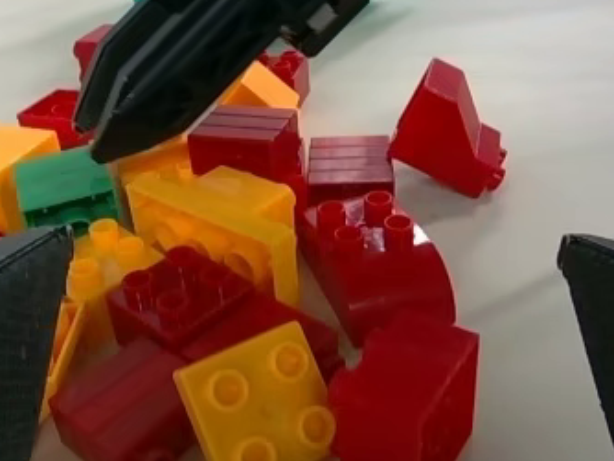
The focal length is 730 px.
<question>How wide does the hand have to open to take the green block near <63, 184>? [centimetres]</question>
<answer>3.4 centimetres</answer>
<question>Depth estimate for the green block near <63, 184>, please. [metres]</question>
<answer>0.256 metres</answer>
